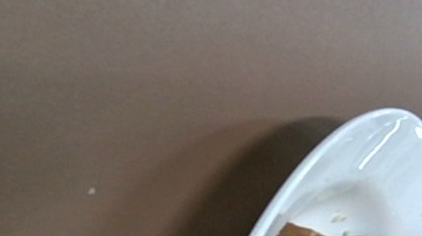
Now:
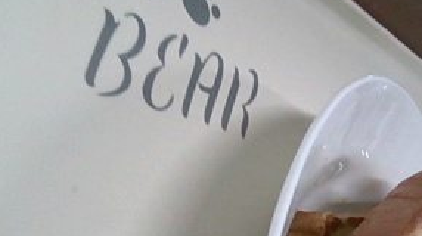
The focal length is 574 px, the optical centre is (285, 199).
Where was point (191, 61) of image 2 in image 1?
out of view
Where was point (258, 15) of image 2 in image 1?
out of view
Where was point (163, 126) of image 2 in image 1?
out of view
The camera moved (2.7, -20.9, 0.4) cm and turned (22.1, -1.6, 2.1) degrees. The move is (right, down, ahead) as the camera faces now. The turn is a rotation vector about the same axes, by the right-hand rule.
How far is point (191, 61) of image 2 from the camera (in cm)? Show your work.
Match in image 1: out of view, so can't triangulate
Depth ≈ 20.6 cm
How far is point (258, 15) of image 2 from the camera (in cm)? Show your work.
Match in image 1: out of view, so can't triangulate
Depth ≈ 23.8 cm
